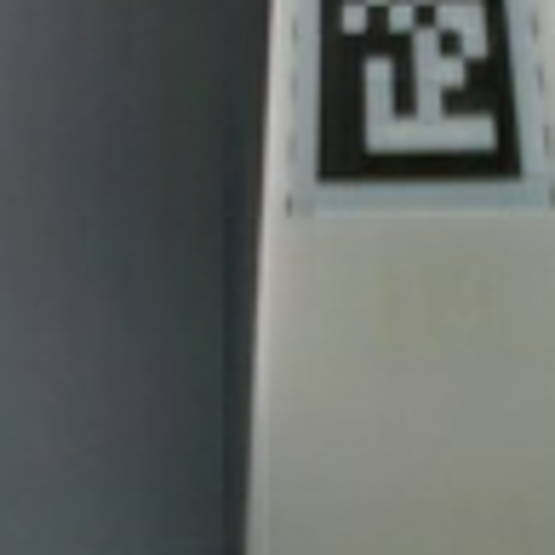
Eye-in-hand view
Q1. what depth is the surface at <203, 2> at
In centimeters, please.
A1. roughly 26.2 centimeters

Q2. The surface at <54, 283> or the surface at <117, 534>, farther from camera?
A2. the surface at <117, 534>

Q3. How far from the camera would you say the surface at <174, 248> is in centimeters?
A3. roughly 31.3 centimeters

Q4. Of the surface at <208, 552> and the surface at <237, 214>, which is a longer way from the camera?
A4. the surface at <208, 552>

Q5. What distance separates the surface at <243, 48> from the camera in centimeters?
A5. roughly 27.1 centimeters

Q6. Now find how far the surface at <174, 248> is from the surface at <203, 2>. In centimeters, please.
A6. roughly 6.5 centimeters

